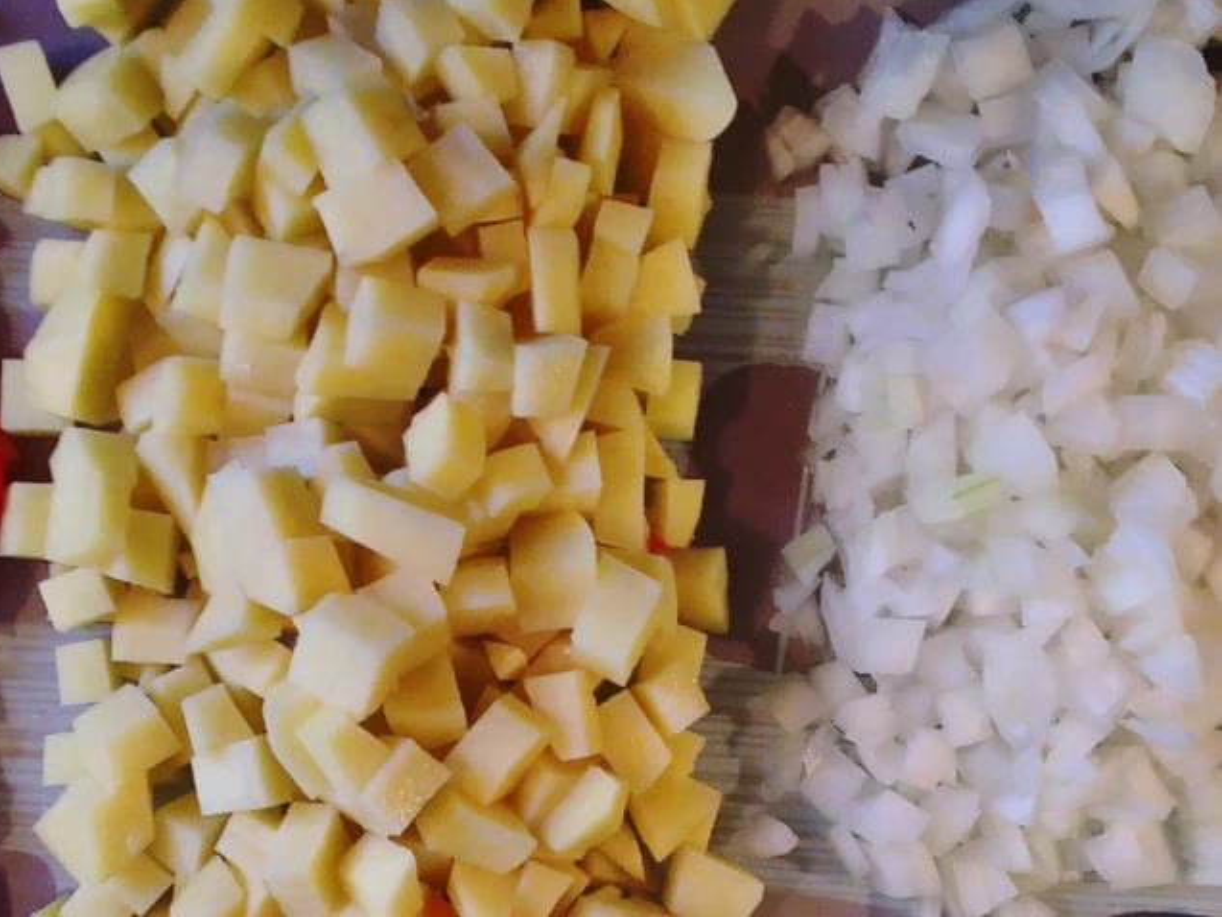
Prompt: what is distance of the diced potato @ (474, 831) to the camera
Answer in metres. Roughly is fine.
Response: About 0.18 metres

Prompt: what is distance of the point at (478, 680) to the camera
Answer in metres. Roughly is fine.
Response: About 0.19 metres

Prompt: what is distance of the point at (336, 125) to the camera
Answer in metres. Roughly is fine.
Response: About 0.18 metres

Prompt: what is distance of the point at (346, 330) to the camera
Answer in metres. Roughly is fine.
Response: About 0.18 metres

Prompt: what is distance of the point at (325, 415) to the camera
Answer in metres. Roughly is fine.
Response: About 0.19 metres

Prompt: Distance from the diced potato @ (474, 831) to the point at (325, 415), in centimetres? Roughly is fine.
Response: About 5 centimetres

